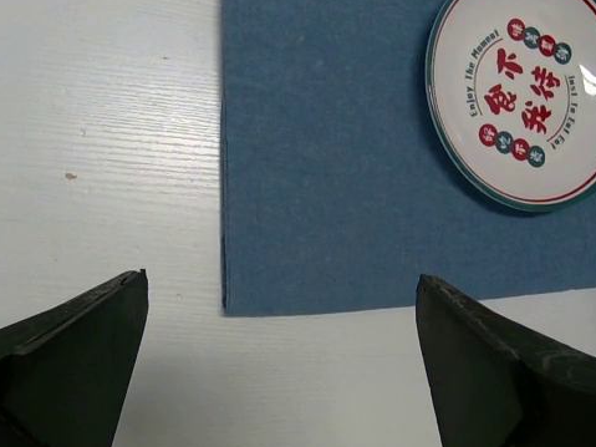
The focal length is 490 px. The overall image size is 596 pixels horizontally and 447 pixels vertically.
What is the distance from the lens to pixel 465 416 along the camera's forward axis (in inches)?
4.09

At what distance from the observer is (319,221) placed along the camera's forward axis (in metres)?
0.355

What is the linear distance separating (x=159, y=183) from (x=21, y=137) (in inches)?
3.52

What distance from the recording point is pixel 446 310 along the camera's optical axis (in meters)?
0.118

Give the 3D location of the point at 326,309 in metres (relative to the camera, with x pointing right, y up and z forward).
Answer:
(0.021, -0.062, 0.354)

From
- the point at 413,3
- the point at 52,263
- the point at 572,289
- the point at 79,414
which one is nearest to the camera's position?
the point at 79,414

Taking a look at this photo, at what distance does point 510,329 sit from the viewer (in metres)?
0.098

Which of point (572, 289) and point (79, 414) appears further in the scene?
point (572, 289)

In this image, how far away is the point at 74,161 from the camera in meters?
0.315

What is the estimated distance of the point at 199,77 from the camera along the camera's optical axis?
1.110 feet

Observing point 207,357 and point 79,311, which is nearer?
point 79,311

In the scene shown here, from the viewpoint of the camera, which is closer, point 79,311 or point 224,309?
point 79,311

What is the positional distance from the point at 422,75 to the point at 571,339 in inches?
10.12

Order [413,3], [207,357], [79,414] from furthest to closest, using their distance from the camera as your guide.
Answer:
[413,3], [207,357], [79,414]

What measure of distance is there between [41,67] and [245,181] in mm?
149

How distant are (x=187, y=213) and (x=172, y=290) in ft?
0.174

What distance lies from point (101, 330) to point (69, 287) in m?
0.220

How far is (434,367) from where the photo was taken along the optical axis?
12.7 centimetres

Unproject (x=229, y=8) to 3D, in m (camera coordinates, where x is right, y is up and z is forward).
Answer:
(-0.048, 0.151, 0.342)

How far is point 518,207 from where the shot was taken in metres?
0.383

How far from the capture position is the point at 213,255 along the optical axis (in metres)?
0.336

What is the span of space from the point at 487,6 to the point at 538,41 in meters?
0.057

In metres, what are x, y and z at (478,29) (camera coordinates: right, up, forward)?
(0.145, 0.156, 0.393)
